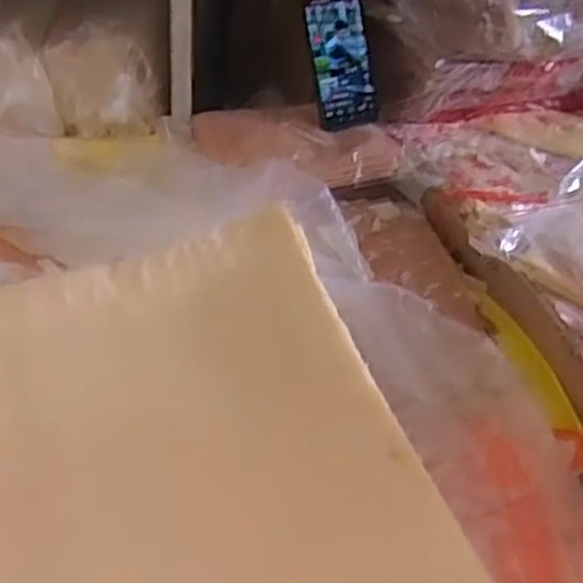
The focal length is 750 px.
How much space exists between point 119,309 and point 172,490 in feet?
0.59

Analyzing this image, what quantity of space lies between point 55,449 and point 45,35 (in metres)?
0.55

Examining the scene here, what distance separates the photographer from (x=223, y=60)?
132.2 centimetres

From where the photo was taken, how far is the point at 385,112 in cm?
99.1

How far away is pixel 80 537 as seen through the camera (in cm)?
52.8

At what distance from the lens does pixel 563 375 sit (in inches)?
24.66

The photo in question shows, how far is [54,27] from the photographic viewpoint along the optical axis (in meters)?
0.93

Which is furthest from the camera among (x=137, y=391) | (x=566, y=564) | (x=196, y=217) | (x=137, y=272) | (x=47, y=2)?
(x=47, y=2)

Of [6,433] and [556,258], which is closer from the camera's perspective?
[6,433]

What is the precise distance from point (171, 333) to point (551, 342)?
0.32 metres

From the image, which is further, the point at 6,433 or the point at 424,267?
the point at 424,267

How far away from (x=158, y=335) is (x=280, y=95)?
52.4cm

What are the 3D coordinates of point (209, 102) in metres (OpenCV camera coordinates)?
(-0.147, -0.336, 1.354)

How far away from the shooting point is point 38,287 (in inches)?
26.26

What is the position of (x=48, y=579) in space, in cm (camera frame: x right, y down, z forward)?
(-16.6, 19.7, 49.8)

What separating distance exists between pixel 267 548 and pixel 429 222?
0.46 m

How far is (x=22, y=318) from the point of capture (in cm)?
64.5

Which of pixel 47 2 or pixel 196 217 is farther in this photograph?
pixel 47 2

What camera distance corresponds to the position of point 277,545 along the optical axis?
530mm

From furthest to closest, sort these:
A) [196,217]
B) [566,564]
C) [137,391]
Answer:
[196,217], [137,391], [566,564]

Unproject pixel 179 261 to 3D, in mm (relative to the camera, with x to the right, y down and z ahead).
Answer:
(-103, -27, 694)

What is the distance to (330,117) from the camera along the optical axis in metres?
0.93

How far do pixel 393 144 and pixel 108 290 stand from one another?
0.41 m
